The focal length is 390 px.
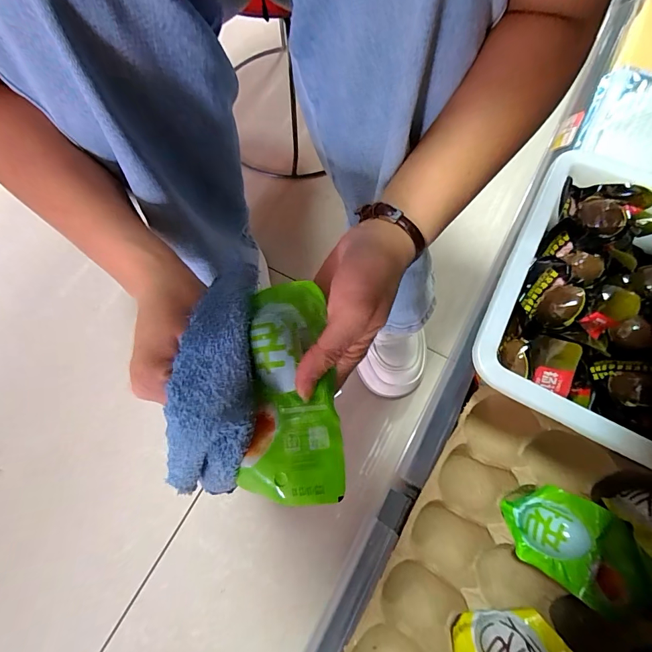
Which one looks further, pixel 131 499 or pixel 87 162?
pixel 131 499

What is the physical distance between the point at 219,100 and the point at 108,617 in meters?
0.61

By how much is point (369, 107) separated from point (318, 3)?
0.07m

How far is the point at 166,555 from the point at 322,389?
1.438ft

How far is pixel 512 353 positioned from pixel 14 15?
16.50 inches

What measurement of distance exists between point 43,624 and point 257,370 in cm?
52.8

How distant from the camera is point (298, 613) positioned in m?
0.49

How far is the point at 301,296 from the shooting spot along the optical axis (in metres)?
0.26

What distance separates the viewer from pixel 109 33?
0.21 m

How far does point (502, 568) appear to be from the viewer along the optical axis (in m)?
0.36

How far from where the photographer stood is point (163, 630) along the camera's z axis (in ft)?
1.60

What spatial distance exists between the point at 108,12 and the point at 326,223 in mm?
515

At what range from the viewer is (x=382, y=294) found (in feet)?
0.79

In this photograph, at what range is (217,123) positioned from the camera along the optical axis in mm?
315

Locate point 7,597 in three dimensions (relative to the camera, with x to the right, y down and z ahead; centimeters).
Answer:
(-42.0, 35.7, 50.8)

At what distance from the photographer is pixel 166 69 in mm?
253

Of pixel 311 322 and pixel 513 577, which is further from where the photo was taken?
pixel 513 577

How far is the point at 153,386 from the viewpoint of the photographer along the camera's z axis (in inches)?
9.06

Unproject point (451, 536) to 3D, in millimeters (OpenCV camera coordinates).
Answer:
(121, 204, 373)

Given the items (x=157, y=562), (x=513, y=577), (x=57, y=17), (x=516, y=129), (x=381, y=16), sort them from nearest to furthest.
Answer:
(x=57, y=17)
(x=381, y=16)
(x=516, y=129)
(x=513, y=577)
(x=157, y=562)

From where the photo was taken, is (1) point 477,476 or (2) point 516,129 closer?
(2) point 516,129

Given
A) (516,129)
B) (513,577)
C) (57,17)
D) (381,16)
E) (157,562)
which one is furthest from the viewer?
(157,562)

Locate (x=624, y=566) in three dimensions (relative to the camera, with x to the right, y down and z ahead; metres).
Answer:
(0.244, 0.197, 0.316)
